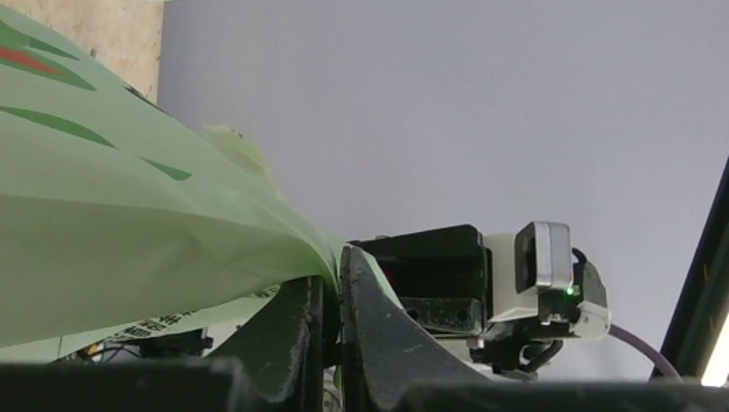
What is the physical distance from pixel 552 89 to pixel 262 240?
89.8 cm

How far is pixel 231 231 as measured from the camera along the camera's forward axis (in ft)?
0.428

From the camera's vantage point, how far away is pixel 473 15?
0.909 m

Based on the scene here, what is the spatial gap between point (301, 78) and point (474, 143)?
302 mm

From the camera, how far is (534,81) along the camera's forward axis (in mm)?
943

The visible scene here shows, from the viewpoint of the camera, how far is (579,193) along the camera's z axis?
3.297ft

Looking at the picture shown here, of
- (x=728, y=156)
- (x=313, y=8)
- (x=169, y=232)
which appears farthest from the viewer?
(x=728, y=156)

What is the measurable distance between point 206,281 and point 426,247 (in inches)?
11.28

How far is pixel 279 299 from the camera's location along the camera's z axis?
10.4 centimetres

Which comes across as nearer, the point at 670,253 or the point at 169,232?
the point at 169,232

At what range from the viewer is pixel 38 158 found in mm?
131

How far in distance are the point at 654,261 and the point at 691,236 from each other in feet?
0.242

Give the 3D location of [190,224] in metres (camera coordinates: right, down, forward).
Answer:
(-0.039, 0.004, 0.130)

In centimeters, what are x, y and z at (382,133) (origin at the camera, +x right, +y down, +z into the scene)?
(2.8, -12.0, 96.5)

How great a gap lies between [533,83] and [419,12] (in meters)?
0.213

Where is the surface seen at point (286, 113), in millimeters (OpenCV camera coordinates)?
(-129, -150, 950)

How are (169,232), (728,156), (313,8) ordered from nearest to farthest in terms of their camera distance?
(169,232) < (313,8) < (728,156)

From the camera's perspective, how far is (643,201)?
3.330ft

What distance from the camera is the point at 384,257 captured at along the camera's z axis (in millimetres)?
411

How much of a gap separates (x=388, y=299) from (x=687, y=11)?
99.9cm

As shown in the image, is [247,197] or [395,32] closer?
[247,197]

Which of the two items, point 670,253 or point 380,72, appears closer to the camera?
point 380,72

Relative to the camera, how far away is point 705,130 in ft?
3.211
